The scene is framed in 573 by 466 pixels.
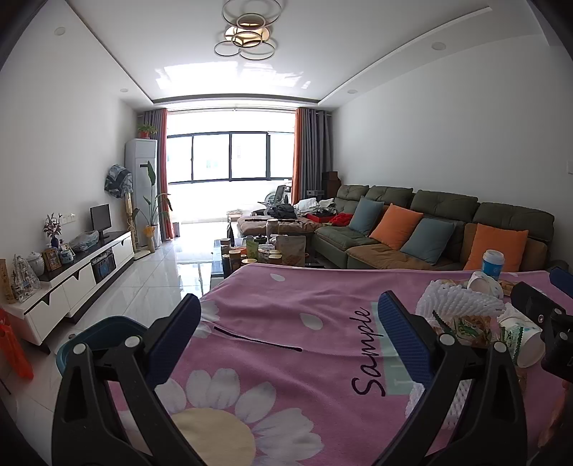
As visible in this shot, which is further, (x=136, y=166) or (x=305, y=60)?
(x=136, y=166)

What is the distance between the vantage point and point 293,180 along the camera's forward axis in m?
3.986

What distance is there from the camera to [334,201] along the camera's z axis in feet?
10.725

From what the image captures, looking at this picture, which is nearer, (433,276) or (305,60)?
(433,276)

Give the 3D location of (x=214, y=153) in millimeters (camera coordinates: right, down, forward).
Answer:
(-1784, -1813, 4739)

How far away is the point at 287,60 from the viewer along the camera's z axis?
2075mm

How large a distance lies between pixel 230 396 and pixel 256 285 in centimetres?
25.5

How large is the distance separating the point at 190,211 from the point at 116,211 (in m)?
2.174

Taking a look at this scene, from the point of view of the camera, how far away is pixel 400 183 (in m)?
2.290

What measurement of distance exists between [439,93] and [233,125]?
4.035 meters

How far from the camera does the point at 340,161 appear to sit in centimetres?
369.4

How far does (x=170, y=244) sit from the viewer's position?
3.269m

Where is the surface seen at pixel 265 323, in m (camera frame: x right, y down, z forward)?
(-0.035, 0.134, 0.295)

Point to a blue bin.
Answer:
(103,337)

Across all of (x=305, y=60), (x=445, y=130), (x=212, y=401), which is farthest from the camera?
(x=305, y=60)

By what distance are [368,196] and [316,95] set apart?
6.753 feet

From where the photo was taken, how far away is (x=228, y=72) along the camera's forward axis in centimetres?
229.8

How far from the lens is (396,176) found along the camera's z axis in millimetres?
2352
